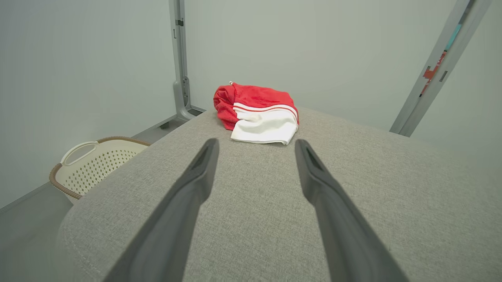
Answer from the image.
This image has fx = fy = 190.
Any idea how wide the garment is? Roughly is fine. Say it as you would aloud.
seventeen centimetres

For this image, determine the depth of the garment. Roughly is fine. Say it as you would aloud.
thirty-four centimetres

